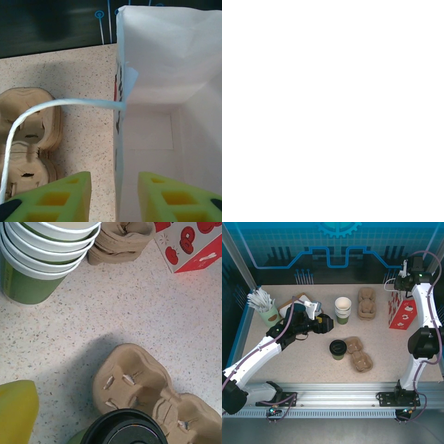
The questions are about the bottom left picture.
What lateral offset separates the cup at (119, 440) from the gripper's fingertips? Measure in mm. Should be 19 mm left.
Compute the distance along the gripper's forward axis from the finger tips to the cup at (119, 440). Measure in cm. Something like 6.9 cm.
